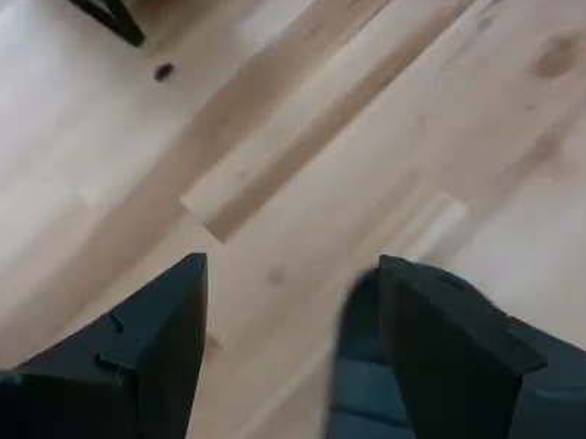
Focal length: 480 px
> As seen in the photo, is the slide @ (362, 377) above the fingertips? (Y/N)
N
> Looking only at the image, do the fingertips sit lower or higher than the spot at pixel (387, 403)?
higher
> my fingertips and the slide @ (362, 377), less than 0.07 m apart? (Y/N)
N
